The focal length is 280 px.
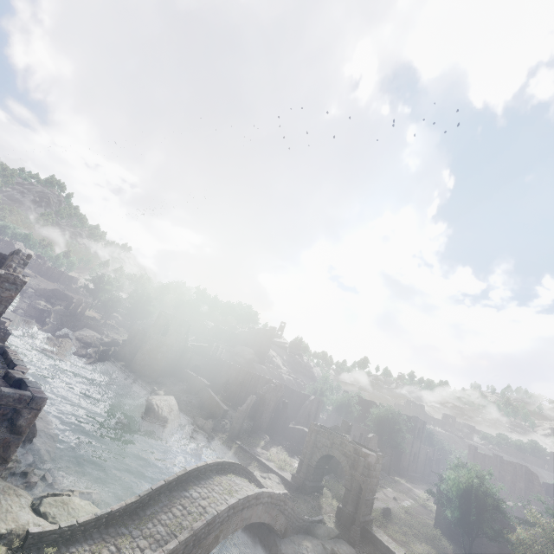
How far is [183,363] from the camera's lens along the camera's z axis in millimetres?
52281

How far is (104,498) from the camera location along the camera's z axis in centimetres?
1831

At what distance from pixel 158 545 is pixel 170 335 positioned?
39.9 meters

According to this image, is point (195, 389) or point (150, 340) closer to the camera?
point (195, 389)

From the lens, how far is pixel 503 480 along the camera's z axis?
55.6 m

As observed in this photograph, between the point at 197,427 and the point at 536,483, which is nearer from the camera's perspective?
the point at 197,427

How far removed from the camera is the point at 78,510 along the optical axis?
14500 mm

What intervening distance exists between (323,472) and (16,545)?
1065 inches

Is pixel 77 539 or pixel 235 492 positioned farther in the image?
pixel 235 492

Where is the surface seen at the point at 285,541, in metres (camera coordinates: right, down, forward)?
(0.56, 17.92, 18.77)

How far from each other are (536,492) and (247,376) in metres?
57.5

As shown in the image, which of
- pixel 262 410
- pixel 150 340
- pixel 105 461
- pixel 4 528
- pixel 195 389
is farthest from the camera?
pixel 150 340

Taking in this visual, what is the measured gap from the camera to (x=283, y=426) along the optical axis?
43969mm

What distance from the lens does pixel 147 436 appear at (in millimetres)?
31453

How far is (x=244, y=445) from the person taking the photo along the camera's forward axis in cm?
3525

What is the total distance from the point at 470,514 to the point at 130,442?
3401 centimetres

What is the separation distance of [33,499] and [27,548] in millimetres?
3947

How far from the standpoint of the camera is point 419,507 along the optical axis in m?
40.9

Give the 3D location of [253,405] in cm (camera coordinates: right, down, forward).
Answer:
(-458, 2475, 5334)

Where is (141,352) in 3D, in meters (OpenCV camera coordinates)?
(-24.61, 13.76, 50.31)

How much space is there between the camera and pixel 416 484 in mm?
59688

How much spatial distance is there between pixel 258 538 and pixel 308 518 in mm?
4463

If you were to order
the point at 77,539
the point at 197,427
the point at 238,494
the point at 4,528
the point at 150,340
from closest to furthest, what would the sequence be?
the point at 4,528, the point at 77,539, the point at 238,494, the point at 197,427, the point at 150,340
